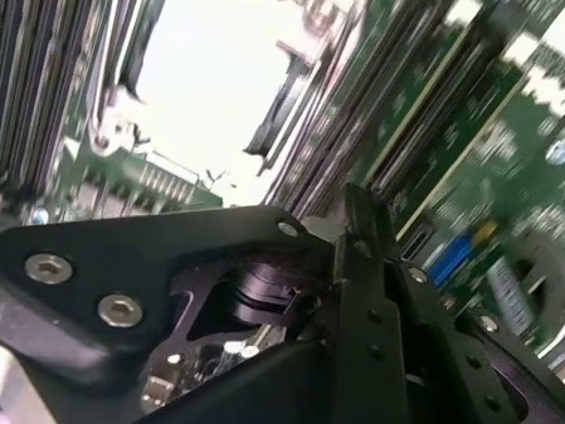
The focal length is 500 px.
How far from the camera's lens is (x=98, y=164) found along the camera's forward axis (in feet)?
0.658

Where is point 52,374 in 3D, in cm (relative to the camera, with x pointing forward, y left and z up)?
(7.0, 3.2, -2.2)

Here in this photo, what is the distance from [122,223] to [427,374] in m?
0.064

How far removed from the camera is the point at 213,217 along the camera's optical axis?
0.107 m

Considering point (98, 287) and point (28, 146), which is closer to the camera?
point (98, 287)

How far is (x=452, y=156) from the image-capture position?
154 millimetres

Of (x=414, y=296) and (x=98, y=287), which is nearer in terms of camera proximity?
(x=98, y=287)

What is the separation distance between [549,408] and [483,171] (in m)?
0.105

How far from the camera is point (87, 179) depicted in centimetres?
20.1

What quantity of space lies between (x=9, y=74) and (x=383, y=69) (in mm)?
131

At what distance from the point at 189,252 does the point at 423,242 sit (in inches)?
4.97

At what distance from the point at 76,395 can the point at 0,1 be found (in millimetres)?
153

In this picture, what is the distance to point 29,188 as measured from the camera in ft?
0.679

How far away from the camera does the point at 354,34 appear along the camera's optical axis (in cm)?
16.2

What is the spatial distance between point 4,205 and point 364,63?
0.481ft

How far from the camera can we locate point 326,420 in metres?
0.065

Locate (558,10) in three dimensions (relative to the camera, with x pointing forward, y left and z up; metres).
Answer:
(0.152, -0.086, 0.063)

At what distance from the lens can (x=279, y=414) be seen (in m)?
0.070

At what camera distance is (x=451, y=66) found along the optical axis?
16.2cm

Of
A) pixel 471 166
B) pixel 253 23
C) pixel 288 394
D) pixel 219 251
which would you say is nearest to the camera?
pixel 288 394

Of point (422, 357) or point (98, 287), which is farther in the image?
point (422, 357)

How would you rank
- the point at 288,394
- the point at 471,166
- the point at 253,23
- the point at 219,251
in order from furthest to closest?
the point at 471,166 > the point at 253,23 > the point at 219,251 > the point at 288,394

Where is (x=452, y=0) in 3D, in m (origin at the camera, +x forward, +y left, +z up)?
(0.143, -0.049, 0.061)
